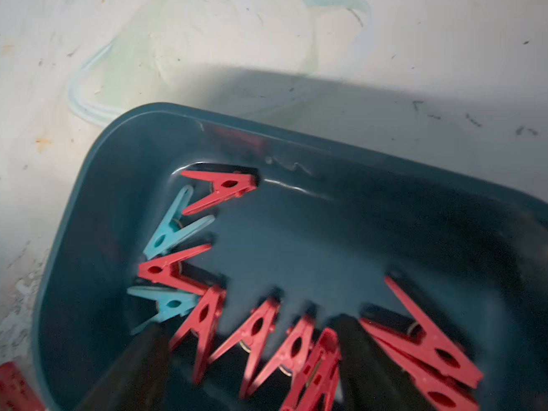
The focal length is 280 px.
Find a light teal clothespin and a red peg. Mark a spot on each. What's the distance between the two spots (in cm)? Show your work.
Light teal clothespin: at (167, 236), depth ~ 20.2 cm
Red peg: at (200, 323), depth ~ 18.2 cm
Difference in the image plane ~ 5.5 cm
Depth difference = 20.2 - 18.2 = 2.0 cm
Total distance = sqrt(difference in the image plane**2 + depth difference**2) = sqrt(5.5**2 + 2.0**2) = 5.9 cm
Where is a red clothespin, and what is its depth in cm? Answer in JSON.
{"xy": [250, 335], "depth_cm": 17.1}
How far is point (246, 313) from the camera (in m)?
0.184
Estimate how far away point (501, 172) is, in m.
0.158
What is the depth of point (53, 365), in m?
0.156
